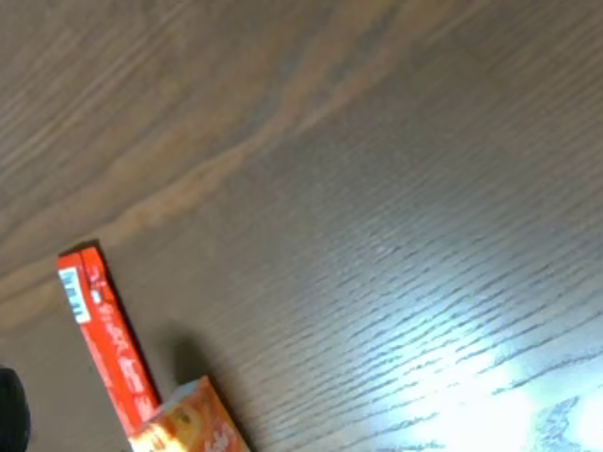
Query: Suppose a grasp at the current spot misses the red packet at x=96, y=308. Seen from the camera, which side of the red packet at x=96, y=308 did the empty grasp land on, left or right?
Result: right
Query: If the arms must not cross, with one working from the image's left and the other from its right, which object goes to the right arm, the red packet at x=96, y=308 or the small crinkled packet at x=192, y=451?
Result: the small crinkled packet
